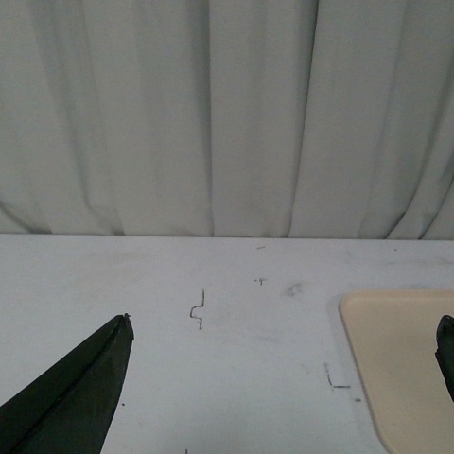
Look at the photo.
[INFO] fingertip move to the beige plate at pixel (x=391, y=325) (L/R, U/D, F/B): 17.0cm right, 25.3cm down, 25.7cm forward
